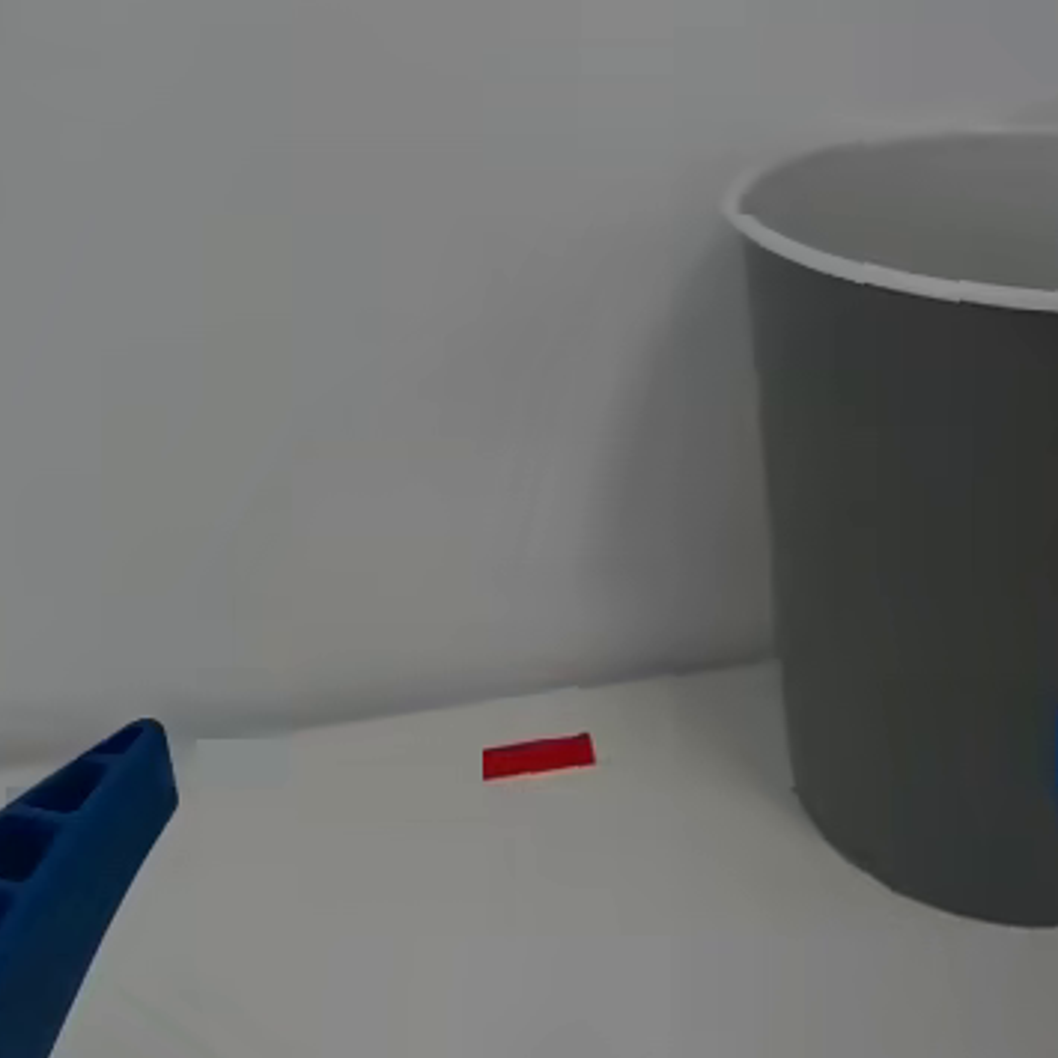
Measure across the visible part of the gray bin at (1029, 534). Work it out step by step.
Real span ≈ 28.7 cm
Edge pixels: (1035, 132), (1035, 928)
Span in pixels = 928 - 132 = 796 px
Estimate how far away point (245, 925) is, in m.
0.41
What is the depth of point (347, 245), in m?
0.43
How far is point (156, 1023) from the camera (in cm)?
37.3
